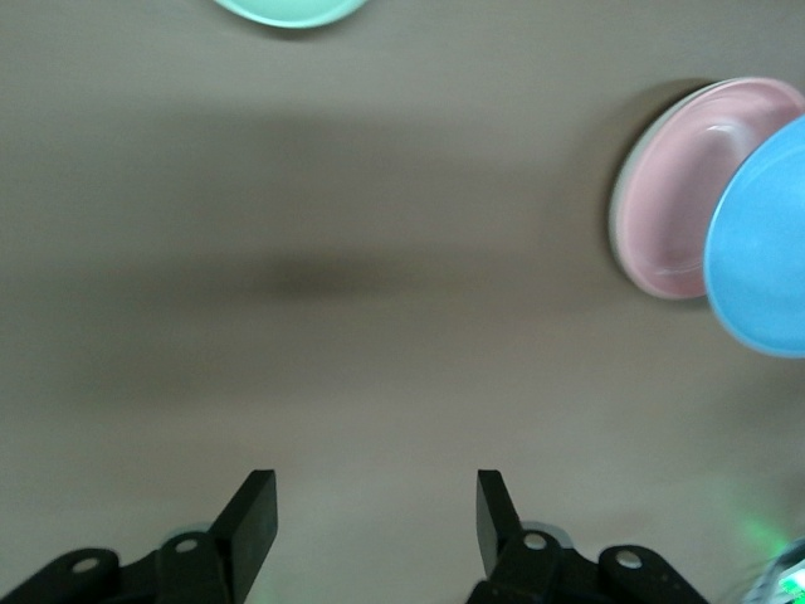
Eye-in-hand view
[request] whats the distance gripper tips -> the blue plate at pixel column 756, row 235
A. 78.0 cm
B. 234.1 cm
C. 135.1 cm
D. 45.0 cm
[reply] D
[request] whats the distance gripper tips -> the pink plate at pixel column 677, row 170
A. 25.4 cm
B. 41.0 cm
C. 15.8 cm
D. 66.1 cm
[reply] B
